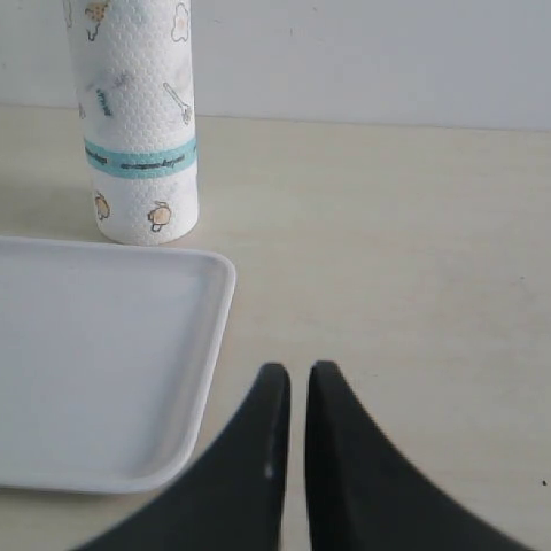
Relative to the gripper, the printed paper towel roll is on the left.
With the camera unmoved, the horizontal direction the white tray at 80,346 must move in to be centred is right.
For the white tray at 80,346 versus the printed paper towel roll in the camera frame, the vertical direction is down.
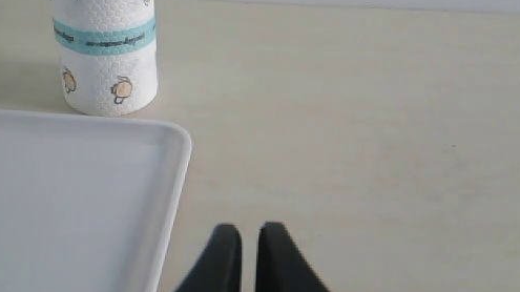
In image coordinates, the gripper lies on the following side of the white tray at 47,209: right.
